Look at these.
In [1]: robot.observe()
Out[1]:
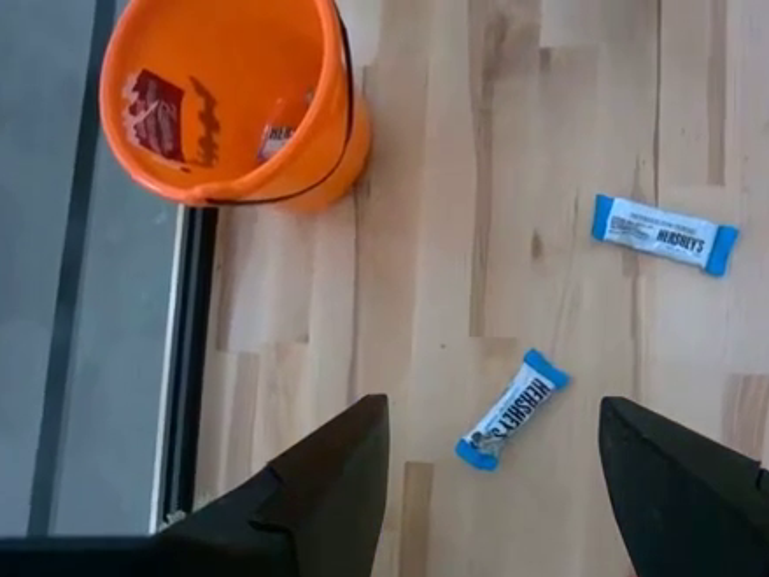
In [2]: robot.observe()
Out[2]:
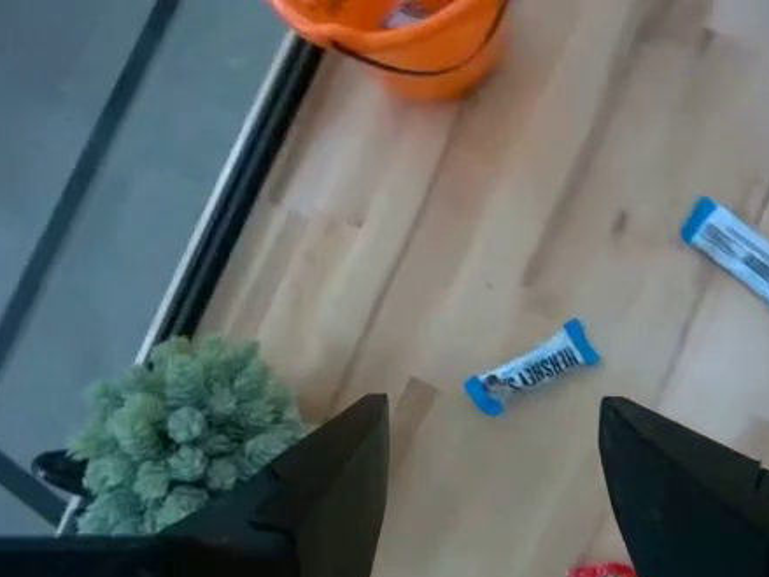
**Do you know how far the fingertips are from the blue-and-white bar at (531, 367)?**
approx 28.4 cm

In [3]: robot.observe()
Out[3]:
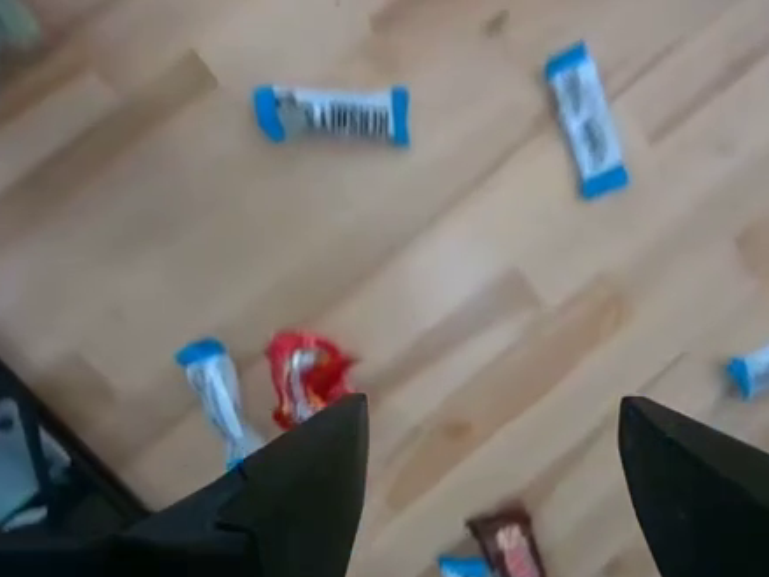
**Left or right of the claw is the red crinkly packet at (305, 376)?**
Left.

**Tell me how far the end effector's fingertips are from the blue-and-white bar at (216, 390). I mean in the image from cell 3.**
Roughly 27.1 cm.

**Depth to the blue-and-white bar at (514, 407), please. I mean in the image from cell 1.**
It's about 39.4 cm away.

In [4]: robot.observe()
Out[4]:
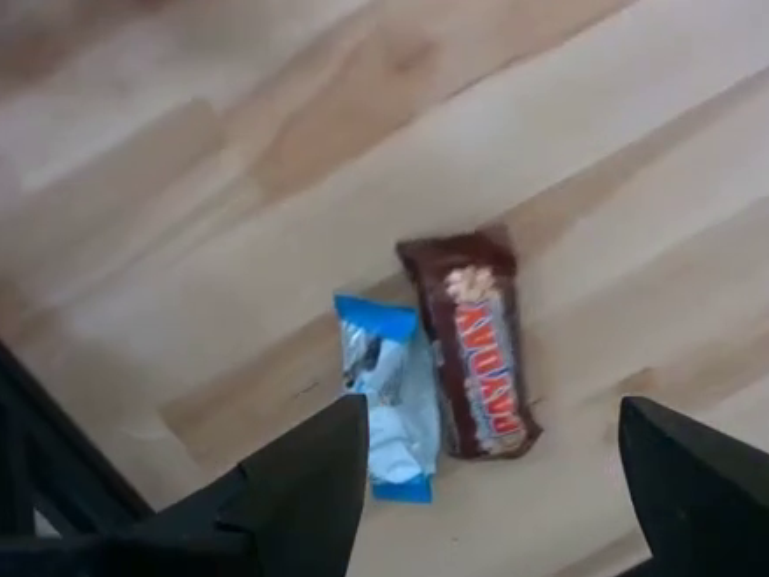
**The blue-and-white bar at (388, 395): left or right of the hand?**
Easy: left.

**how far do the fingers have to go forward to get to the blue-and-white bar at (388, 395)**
Still 9.6 cm.

